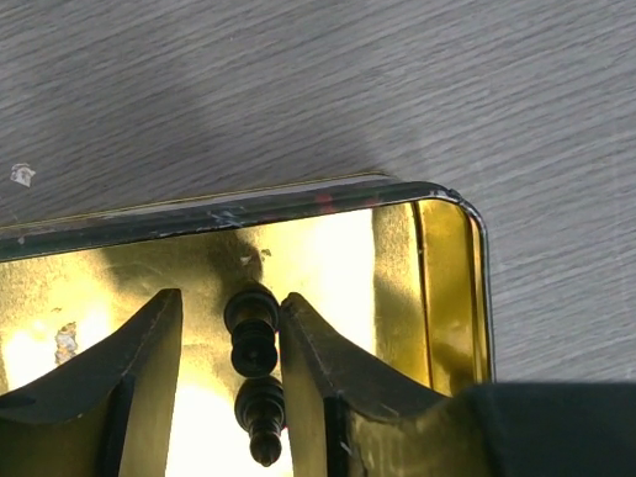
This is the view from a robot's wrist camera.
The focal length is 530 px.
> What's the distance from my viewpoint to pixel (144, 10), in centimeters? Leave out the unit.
16.1
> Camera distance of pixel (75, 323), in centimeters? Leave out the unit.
17.3
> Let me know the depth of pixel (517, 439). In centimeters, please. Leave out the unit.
3.4
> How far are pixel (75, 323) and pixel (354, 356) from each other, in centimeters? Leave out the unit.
11.7
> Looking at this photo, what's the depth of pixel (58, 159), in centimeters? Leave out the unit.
16.5
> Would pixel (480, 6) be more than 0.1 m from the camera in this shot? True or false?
true
